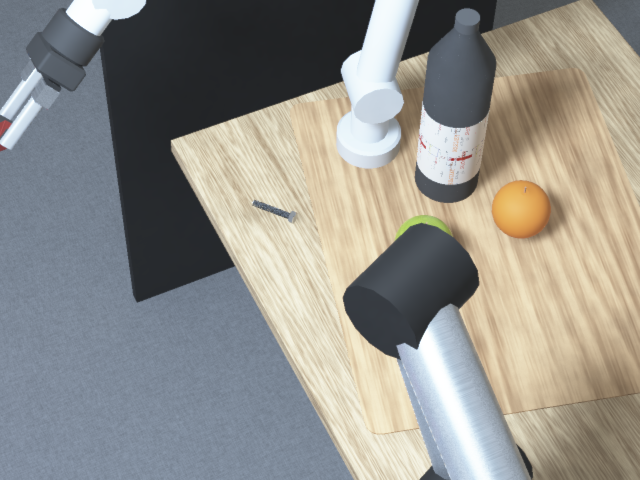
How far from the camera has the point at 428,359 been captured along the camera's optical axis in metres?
1.45

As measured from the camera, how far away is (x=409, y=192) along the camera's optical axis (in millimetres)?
2099

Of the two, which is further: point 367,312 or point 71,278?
point 71,278

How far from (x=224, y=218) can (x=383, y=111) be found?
260 millimetres

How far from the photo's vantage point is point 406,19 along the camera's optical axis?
1.93 m

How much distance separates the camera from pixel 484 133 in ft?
6.60

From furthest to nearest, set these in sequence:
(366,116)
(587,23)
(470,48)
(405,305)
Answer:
(587,23) → (366,116) → (470,48) → (405,305)

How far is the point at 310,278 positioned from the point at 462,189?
24.7 cm

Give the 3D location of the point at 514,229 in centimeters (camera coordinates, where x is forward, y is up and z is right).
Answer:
(201.3, 1.4, 25.8)

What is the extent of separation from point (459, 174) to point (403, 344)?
620 mm

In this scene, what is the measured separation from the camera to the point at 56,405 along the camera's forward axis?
2724 millimetres

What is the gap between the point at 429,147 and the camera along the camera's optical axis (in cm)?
201.8

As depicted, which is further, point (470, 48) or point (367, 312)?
point (470, 48)

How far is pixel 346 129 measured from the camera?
6.957ft

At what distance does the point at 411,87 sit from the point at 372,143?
0.16m

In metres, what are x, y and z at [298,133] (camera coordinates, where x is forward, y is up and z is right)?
(2.161, 0.151, -0.031)

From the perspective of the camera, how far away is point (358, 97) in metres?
2.01

